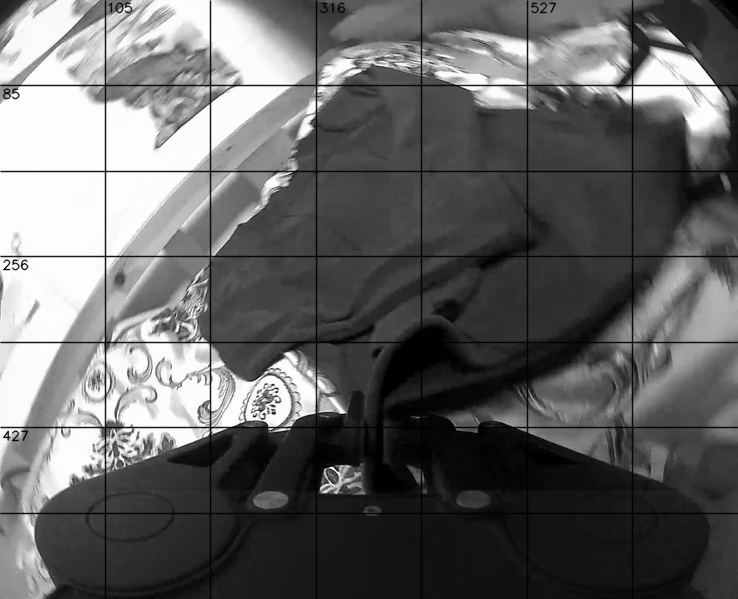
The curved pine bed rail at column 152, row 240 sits 46.2 cm from the camera.
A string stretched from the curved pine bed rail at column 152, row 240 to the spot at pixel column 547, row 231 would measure 53.9 cm.
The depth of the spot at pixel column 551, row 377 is 16.8 cm.
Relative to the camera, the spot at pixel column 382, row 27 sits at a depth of 50.7 cm.
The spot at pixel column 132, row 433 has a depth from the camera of 31.5 cm.
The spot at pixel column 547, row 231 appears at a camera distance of 22.9 cm.
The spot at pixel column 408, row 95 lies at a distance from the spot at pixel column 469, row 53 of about 18.1 cm.
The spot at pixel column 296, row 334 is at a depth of 30.3 cm.
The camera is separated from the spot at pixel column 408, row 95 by 38.3 cm.
